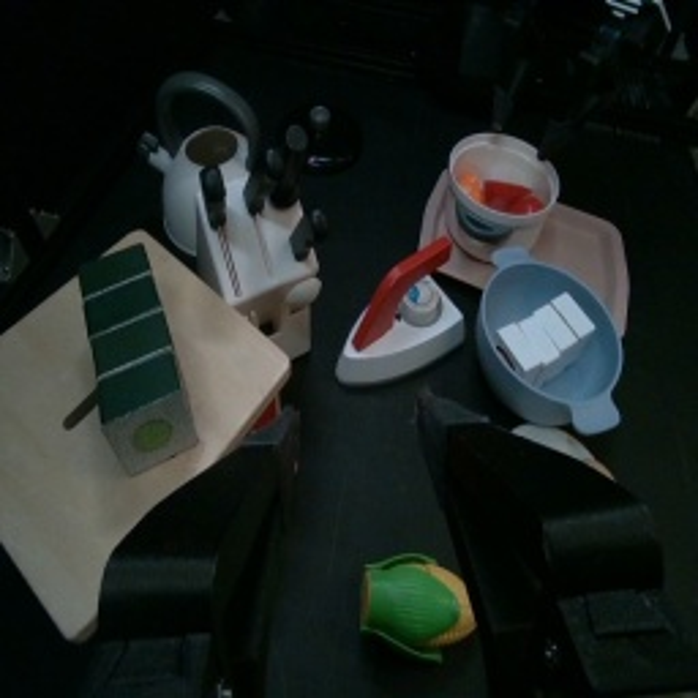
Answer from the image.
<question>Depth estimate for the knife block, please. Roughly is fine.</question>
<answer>352 millimetres or so.</answer>
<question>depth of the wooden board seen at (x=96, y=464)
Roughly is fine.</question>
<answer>265 millimetres.</answer>
